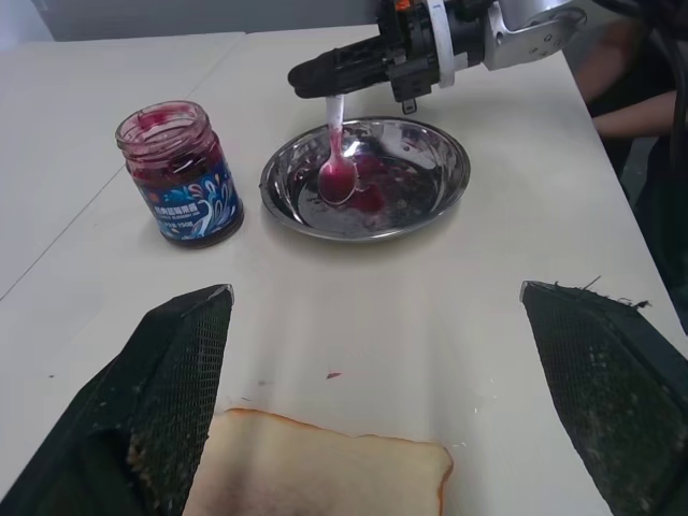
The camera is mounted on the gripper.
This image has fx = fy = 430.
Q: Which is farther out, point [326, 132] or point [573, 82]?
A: Point [573, 82].
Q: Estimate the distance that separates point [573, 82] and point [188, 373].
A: 44.4cm.
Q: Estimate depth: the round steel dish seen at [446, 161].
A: 28.8cm.
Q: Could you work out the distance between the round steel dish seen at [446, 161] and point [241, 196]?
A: 15.1cm.
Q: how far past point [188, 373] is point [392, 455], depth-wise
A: 9.2cm.
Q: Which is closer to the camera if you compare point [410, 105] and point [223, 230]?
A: Point [223, 230].
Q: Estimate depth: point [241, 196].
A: 31.9cm.
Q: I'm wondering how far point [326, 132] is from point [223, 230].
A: 11.0cm.
